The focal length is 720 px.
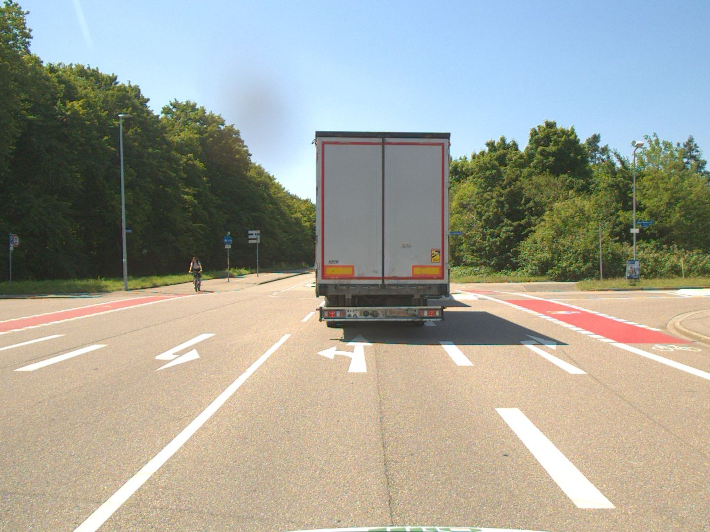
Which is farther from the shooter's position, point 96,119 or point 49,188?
point 96,119

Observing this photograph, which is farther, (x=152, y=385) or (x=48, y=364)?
(x=48, y=364)

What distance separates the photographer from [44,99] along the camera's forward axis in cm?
4846

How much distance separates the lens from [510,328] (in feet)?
51.4

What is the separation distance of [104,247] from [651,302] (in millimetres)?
45141

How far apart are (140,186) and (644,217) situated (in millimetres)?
37493

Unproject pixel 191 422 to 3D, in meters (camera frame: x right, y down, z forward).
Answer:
(-1.52, 1.39, 6.76)

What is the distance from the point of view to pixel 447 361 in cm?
1075

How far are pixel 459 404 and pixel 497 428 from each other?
3.57 ft

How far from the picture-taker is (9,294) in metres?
35.2

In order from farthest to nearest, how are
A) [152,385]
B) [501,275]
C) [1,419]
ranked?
[501,275]
[152,385]
[1,419]

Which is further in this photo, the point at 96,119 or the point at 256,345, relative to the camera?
the point at 96,119

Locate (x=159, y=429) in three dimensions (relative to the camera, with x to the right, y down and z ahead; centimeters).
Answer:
(-173, 139, 647)

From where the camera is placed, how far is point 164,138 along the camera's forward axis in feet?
206

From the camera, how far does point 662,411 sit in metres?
7.16

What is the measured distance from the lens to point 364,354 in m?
11.6

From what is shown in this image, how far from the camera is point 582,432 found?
6379mm

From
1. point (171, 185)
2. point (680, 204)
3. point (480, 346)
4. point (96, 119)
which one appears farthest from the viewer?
point (171, 185)

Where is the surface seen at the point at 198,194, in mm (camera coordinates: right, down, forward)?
(-17085, -7392, 79011)

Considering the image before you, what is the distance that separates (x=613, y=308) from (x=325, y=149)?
37.5ft

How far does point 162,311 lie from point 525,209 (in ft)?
108

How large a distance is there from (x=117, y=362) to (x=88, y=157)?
147ft

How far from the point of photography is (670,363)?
1041 cm
